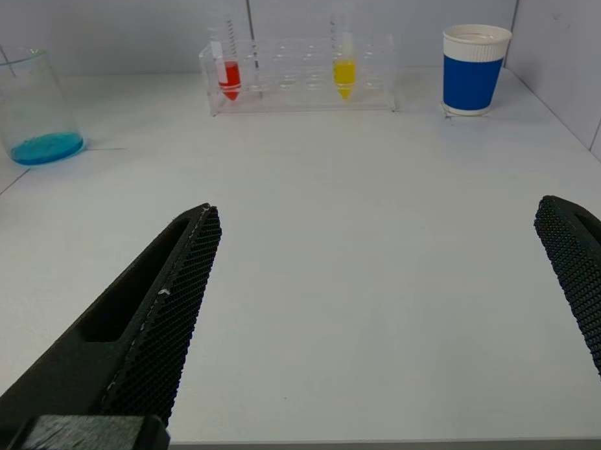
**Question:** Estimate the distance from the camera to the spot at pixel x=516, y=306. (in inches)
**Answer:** 10.5

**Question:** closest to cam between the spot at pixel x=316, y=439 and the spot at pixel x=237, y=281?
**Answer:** spot at pixel x=316, y=439

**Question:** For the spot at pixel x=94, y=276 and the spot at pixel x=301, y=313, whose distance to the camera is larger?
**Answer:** spot at pixel x=94, y=276

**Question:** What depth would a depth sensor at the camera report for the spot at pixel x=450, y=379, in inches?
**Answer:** 9.1

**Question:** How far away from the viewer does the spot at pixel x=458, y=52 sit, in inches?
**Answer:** 18.1

